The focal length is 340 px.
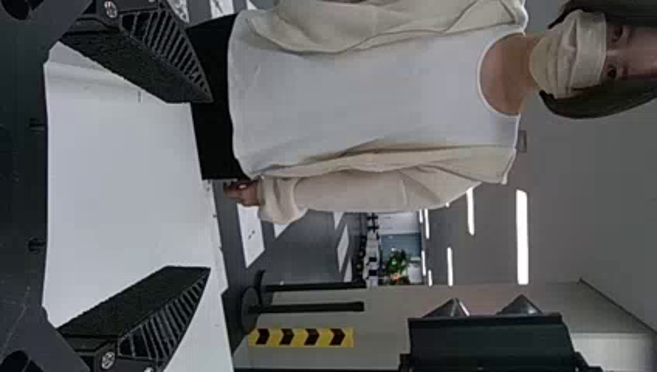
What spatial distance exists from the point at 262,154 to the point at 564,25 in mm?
614

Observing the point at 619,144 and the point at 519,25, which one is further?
the point at 619,144

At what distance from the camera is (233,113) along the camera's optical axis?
691 millimetres

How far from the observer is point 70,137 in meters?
0.394

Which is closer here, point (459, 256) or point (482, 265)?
point (482, 265)

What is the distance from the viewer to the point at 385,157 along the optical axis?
2.299ft

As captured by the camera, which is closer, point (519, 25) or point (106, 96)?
point (106, 96)

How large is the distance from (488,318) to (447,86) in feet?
4.494

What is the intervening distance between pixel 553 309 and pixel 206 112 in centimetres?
277.9

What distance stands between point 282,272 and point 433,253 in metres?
9.106

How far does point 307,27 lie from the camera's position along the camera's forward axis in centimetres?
64.1

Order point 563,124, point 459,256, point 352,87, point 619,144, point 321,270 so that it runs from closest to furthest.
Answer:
point 352,87 → point 619,144 → point 563,124 → point 321,270 → point 459,256

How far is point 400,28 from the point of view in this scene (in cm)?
63.3

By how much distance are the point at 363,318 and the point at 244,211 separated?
4.134 feet

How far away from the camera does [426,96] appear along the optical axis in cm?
66.1

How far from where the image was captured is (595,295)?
256.1cm

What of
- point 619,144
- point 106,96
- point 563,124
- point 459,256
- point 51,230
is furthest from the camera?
point 459,256

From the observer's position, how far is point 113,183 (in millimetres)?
452

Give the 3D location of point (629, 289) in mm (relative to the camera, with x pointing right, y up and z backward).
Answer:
(2050, -714, -2268)

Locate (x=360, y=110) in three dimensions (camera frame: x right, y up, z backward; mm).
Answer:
(63, 146, -667)

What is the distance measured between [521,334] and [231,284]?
1.763m

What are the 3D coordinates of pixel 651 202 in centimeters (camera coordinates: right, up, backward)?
(197.1, -10.9, -203.5)

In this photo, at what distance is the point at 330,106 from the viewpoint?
26.28 inches
